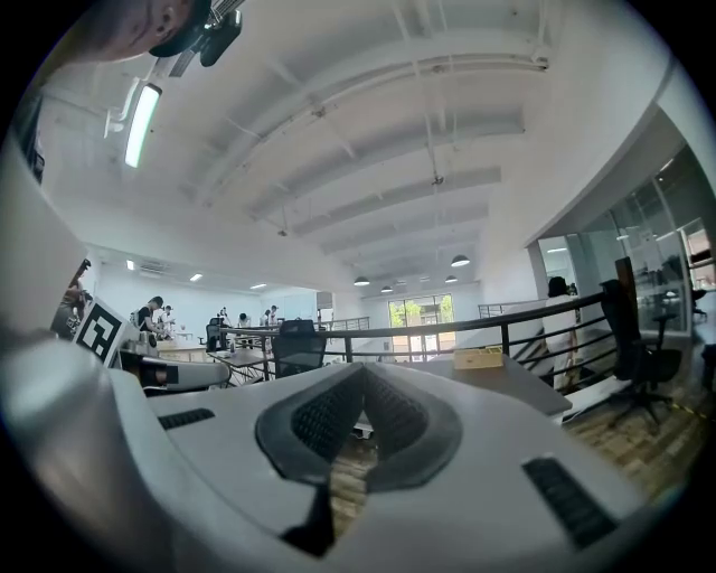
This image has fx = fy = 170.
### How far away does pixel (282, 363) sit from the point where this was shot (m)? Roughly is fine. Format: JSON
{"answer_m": 1.4}

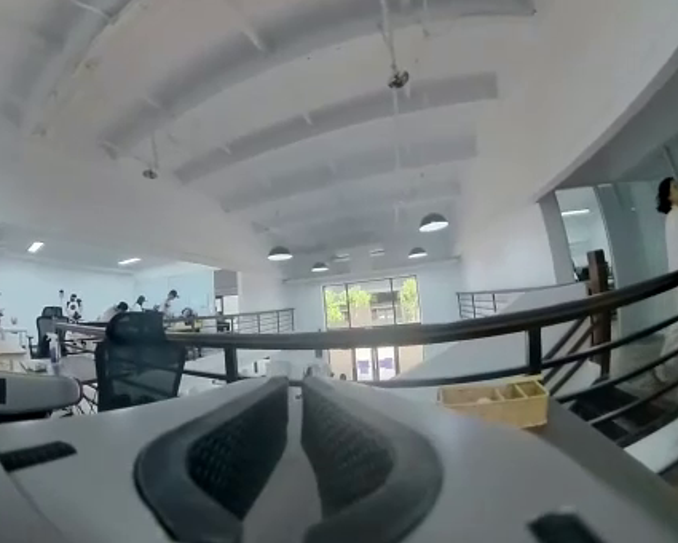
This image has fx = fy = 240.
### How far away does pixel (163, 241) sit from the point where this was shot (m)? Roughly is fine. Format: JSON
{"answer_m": 3.6}

